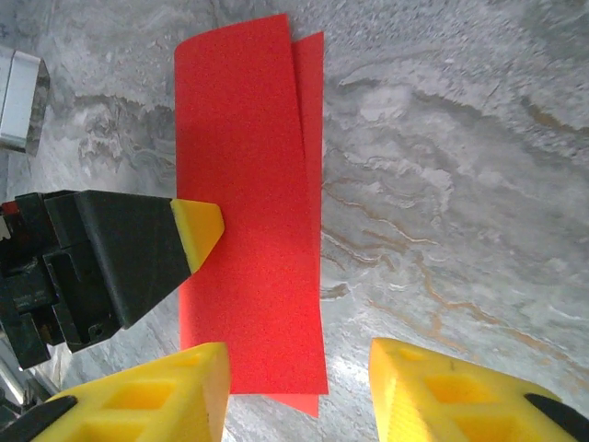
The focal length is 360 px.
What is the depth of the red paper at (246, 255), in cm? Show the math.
Actual span ≈ 21.6 cm
Edge pixels: (231, 25), (255, 392)
Apparent span = sqrt((255 - 231)^2 + (392 - 25)^2) = 368 px
Distance from the camera = focal length * actual span / apparent span = 360 * 21.6 / 368 = 21.1 cm
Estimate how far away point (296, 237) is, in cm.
18.9
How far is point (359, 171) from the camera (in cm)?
16.8
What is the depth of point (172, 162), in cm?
27.0
